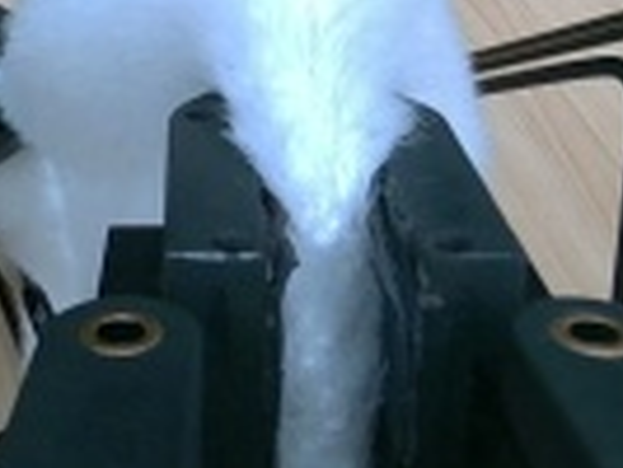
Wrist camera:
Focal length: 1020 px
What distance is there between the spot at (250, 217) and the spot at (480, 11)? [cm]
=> 31.8 cm
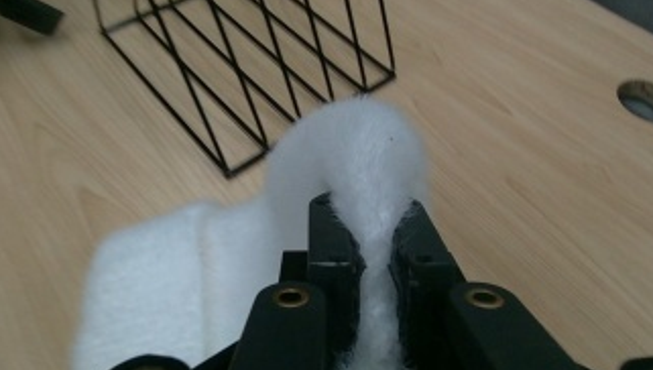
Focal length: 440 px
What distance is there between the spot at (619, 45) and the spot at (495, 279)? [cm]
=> 27.4 cm
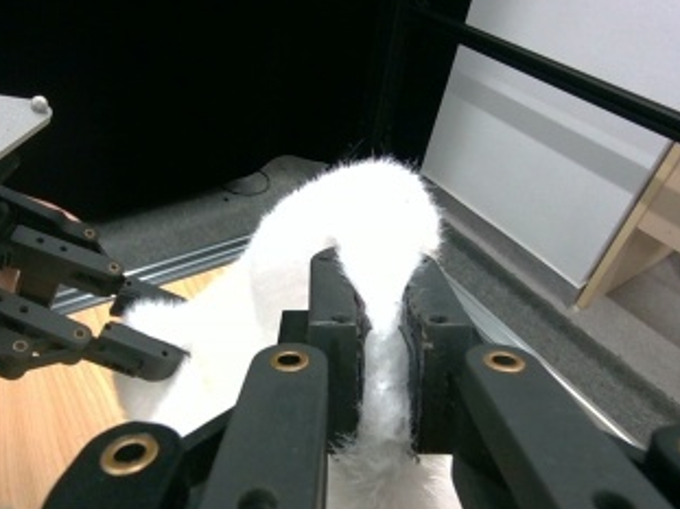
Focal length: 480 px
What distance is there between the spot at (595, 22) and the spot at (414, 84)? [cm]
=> 46.4 cm
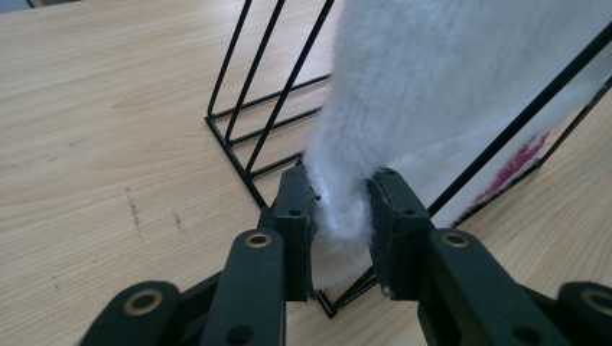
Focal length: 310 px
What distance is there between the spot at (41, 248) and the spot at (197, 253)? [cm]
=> 8.3 cm
